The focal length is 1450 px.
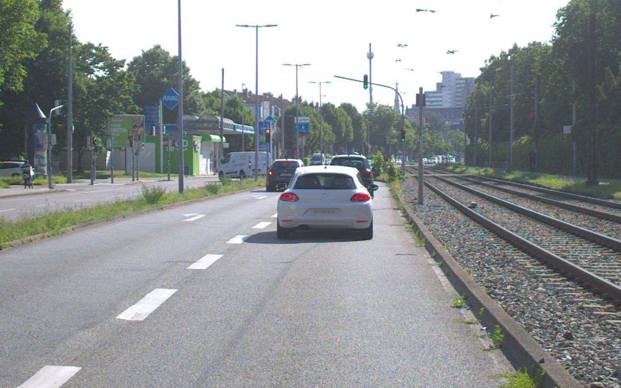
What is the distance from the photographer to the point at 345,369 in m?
10.6

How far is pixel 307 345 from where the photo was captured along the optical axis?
1181 cm

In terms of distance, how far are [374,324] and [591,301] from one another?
8.17 feet

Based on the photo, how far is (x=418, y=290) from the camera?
654 inches

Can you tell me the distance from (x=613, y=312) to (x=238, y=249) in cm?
1088

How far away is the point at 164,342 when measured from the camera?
39.1 ft

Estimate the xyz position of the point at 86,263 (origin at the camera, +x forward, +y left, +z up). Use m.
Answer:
(20.35, 3.14, -0.97)

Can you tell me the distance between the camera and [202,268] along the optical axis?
63.8 ft

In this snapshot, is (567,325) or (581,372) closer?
(581,372)

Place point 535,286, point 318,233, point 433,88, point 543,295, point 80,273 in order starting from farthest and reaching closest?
point 433,88, point 318,233, point 80,273, point 535,286, point 543,295

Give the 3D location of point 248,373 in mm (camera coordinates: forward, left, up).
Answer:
(10271, 439, -1261)

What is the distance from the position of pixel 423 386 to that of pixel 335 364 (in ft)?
3.43

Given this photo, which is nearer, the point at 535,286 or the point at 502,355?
the point at 502,355

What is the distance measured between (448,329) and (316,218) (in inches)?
511

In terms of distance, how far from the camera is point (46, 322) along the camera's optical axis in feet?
43.7

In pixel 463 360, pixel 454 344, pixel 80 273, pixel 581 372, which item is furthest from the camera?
pixel 80 273

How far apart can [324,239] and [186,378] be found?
1650cm

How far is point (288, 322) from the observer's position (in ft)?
43.4

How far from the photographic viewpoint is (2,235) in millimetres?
22525

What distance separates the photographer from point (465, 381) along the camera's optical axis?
9.95m

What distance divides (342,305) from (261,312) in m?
1.01

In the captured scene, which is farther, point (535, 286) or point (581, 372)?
point (535, 286)

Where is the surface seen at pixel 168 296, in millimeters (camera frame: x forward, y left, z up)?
(15615, 1526, -1101)
